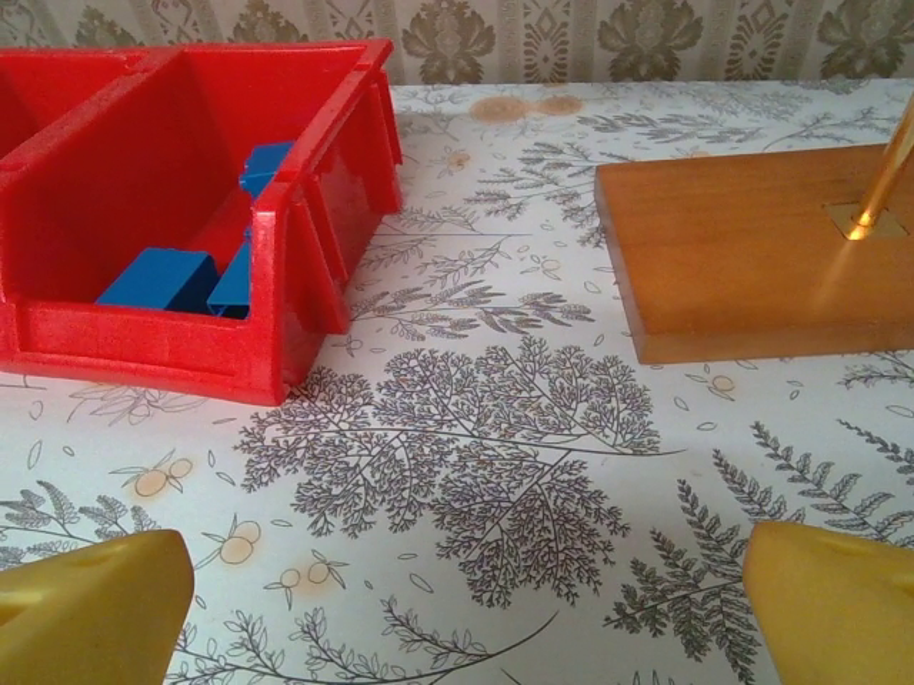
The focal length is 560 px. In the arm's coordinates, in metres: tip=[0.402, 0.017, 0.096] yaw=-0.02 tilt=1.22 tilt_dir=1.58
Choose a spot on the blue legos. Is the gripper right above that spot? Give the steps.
Blue legos: pixel (172, 274)
Where the gripper would land: (493, 680)
Error right in the picture ≈ -0.124 m
Error up in the picture ≈ 0.143 m
Picture right, in the arm's axes = (cos(yaw), sin(yaw)) = (cos(-0.02), sin(-0.02)) = (1.000, -0.020)
Picture up, in the arm's axes = (-sin(yaw), cos(yaw)) = (0.020, 1.000)
Move = error right × picture right + error up × picture up = -0.124 × (1.000, -0.020) + 0.143 × (0.020, 1.000) = (-0.121, 0.145) m
New position = tip + move = (0.402, 0.017) + (-0.121, 0.145) = (0.281, 0.162) m
Length of the move = √((-0.121)² + 0.145²) = 0.189 m
Lined up (within 0.02 m)? 0.189 ≥ 0.02, so no
